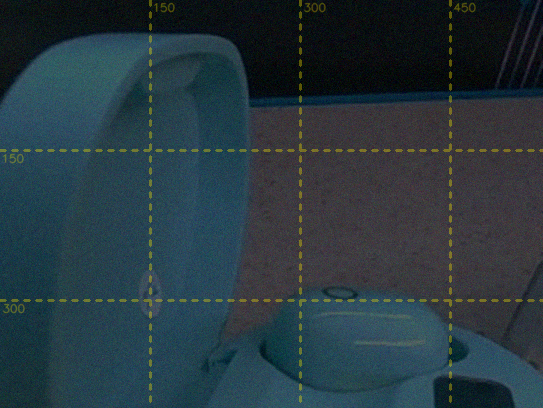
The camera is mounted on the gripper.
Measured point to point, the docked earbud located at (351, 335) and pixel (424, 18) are 61 centimeters apart.
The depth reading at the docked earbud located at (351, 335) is 8 centimeters.
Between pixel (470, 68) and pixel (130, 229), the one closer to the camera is pixel (130, 229).
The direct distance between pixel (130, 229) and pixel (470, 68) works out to 68 centimeters.
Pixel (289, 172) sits 50 centimeters from the camera.
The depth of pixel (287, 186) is 49 centimeters.
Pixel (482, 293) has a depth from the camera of 43 centimeters.
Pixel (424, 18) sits 66 centimeters from the camera.
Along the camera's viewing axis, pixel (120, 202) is 8 centimeters out.
